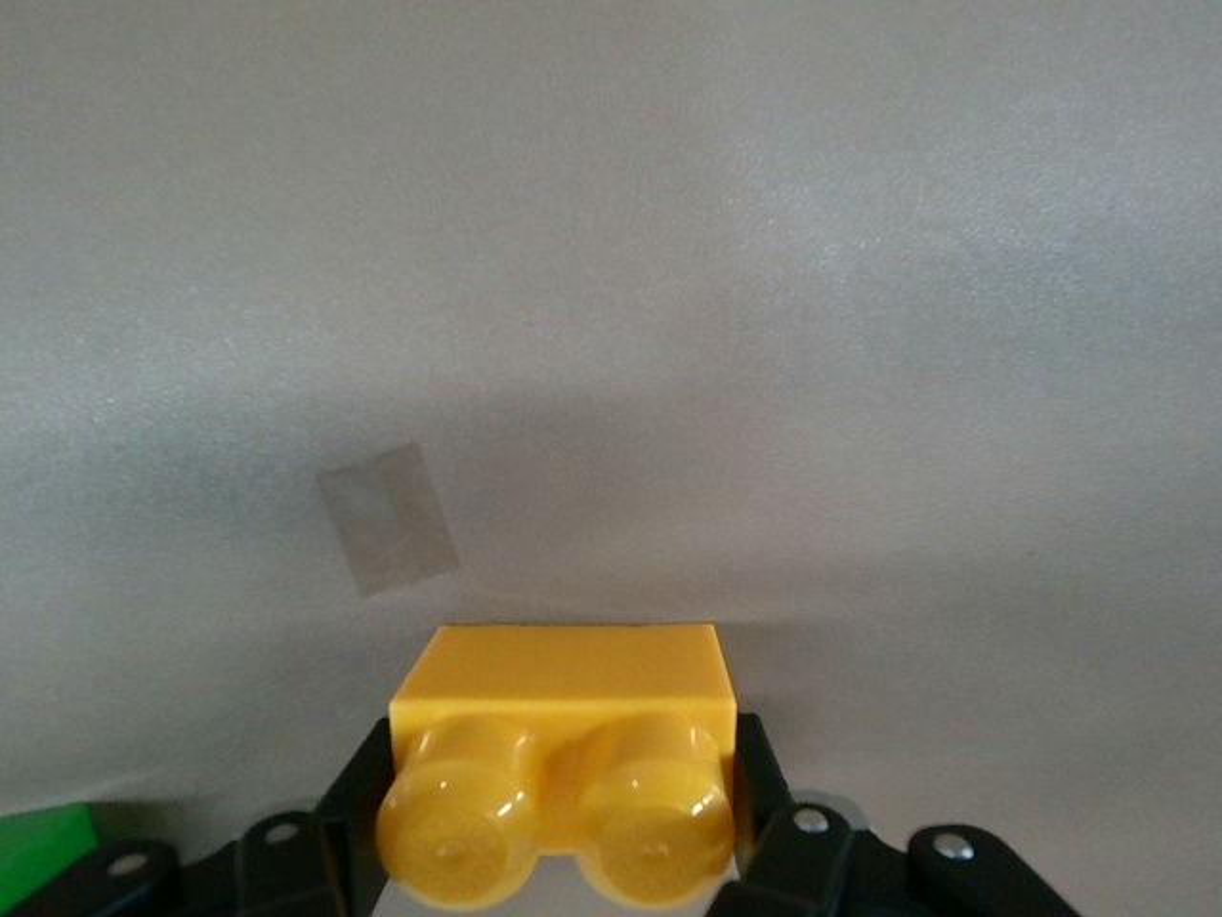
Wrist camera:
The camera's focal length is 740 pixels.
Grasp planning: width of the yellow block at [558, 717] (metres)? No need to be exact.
Roughly 0.06 metres
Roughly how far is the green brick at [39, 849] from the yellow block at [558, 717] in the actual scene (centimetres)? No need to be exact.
Roughly 13 centimetres
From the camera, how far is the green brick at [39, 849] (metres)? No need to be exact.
Roughly 0.16 metres
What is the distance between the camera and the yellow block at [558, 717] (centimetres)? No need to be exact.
Roughly 13 centimetres
